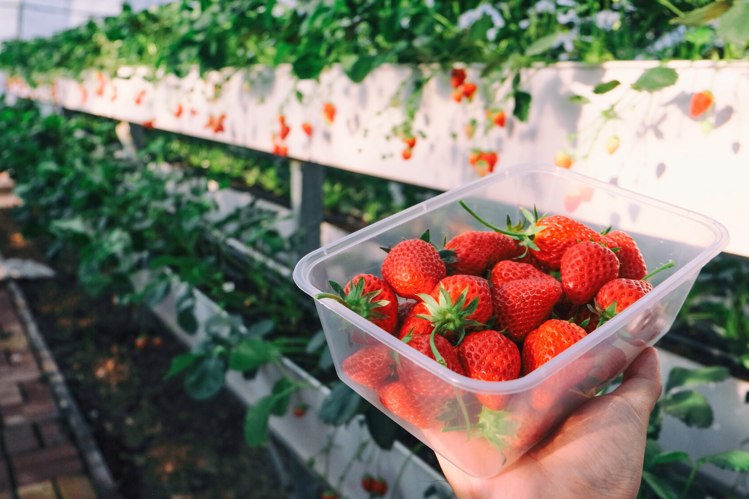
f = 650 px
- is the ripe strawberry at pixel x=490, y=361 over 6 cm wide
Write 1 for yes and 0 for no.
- 0
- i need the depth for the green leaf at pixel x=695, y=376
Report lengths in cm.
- 46.8 cm.
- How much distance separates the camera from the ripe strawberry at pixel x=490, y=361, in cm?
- 27.1 cm.
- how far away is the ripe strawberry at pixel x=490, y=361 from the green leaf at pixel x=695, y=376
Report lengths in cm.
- 27.2 cm.
